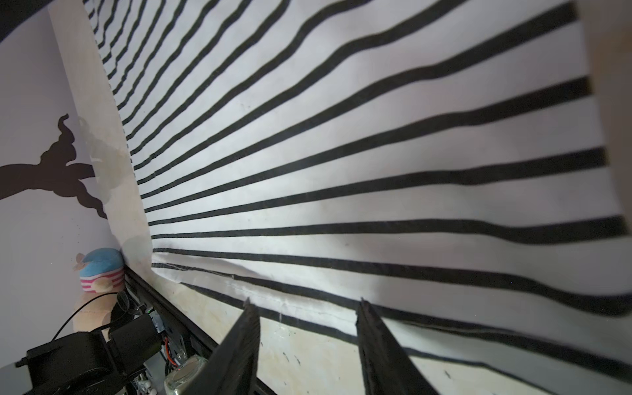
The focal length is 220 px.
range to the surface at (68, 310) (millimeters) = 503
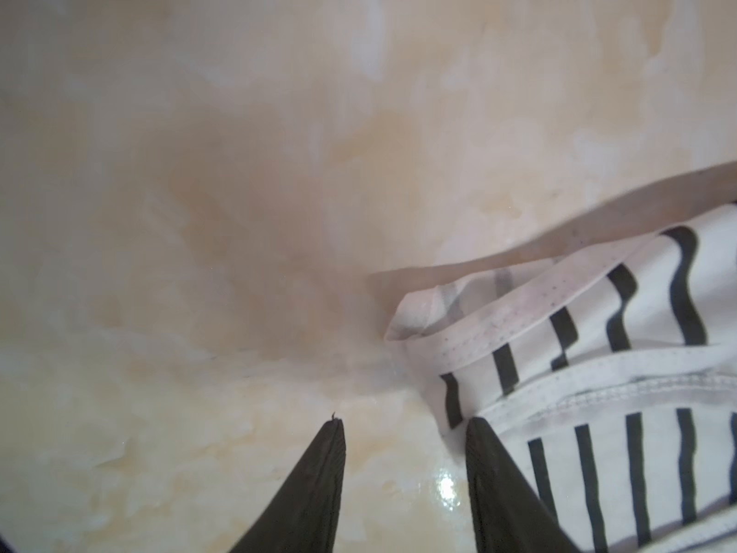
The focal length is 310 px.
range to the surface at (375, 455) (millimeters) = 126
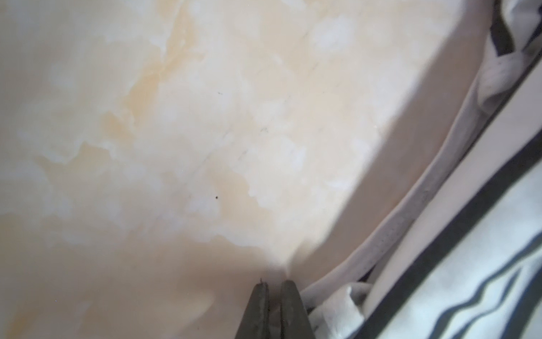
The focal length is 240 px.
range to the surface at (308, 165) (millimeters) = 97
